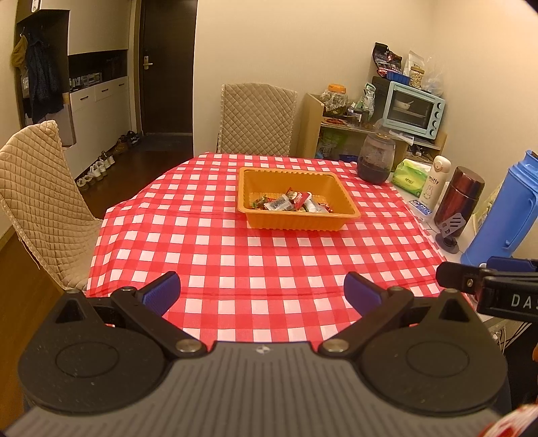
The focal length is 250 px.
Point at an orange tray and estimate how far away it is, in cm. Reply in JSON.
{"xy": [256, 182], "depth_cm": 67.8}
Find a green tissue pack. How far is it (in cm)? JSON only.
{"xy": [410, 176], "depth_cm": 79.0}
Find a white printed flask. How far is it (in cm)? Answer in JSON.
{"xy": [434, 184], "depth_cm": 66.0}
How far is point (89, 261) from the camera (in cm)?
82.5
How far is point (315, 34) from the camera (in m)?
1.265
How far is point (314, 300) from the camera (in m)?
0.414
